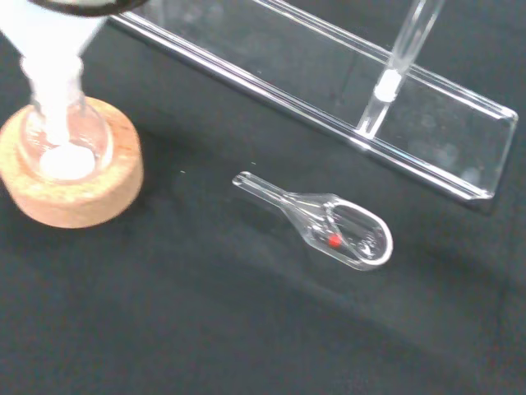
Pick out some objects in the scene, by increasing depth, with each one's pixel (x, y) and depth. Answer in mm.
- white funnel: [35, 30]; 216 mm
- clear glass flask: [63, 138]; 280 mm
- clear glass flask: [335, 226]; 313 mm
- clear acrylic stand: [455, 139]; 388 mm

